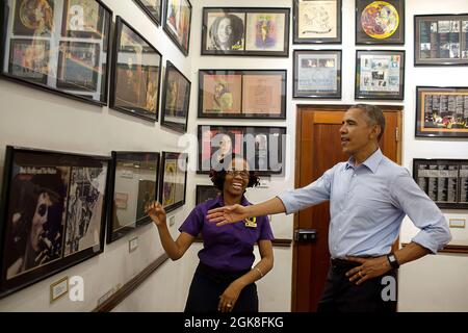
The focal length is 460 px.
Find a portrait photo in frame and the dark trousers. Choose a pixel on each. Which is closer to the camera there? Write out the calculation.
Portrait photo in frame: at (380, 74), depth ≈ 353.8 cm
Dark trousers: at (355, 292), depth ≈ 229.6 cm
Compare the depths: 229.6 < 353.8
Answer: dark trousers
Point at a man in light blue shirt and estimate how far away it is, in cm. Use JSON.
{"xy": [360, 214], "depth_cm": 231.5}
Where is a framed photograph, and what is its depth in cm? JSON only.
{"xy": [135, 74], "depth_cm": 236.0}
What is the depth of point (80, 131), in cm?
190.6
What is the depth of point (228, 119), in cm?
359.3
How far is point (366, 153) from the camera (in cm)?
239.7
